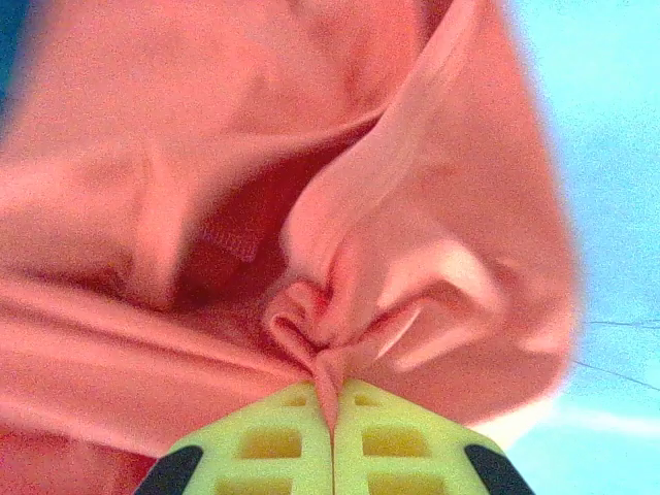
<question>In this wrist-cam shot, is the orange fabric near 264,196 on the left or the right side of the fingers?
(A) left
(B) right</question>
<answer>A</answer>
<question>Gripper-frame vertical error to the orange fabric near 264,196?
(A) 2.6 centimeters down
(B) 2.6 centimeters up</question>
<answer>B</answer>
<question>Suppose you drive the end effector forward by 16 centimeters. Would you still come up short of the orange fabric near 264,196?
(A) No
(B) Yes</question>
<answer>A</answer>
